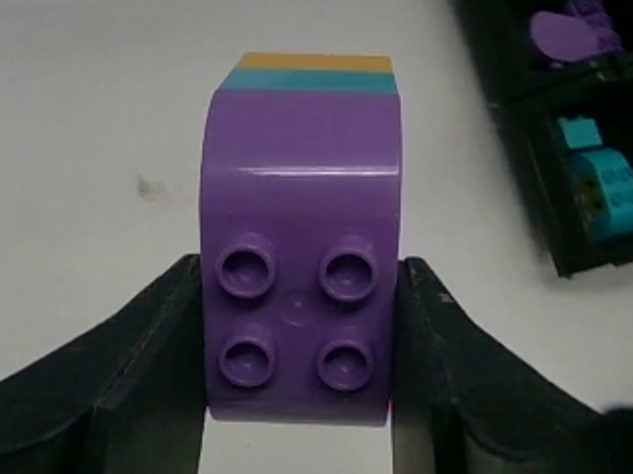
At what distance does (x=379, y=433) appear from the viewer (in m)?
0.441

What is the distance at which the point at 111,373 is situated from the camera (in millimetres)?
92

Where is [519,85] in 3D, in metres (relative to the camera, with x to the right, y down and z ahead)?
(0.135, -0.101, 0.512)

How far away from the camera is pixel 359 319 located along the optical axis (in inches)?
4.97

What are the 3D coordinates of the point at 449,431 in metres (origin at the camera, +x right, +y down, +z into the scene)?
(0.012, 0.018, 0.072)

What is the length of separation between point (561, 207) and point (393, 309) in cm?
40.0

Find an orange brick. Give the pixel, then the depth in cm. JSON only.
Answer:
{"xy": [313, 65], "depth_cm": 14.2}

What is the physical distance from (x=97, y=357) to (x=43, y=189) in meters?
0.315

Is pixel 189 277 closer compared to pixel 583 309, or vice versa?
pixel 189 277

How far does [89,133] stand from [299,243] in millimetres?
313

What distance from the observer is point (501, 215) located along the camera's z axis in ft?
1.729

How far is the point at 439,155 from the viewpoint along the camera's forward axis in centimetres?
51.5

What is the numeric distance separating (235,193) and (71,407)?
1.87 inches

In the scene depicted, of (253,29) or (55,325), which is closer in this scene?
(55,325)

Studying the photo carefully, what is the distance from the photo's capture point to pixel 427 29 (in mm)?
542

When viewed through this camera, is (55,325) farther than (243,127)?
Yes

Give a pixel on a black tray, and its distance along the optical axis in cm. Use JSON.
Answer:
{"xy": [629, 67], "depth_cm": 50.4}

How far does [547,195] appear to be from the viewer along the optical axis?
1.656 ft

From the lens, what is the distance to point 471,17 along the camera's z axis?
539 millimetres

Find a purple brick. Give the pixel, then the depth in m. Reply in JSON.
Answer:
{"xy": [303, 277], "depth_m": 0.124}
